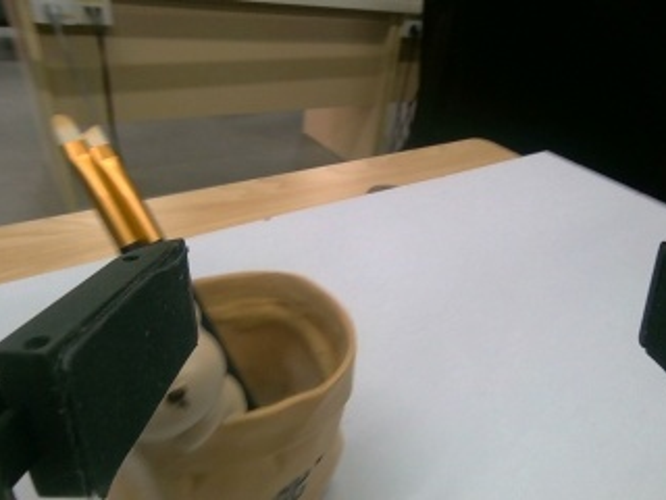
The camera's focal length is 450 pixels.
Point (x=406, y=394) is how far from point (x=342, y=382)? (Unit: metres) approximately 0.099 m
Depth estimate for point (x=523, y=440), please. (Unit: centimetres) approximately 21.2 cm
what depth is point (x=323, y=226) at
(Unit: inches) approximately 14.0 in
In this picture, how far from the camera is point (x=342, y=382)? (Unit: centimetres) approximately 14.2 cm
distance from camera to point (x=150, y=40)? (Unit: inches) approximately 51.7 in
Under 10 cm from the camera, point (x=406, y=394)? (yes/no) no
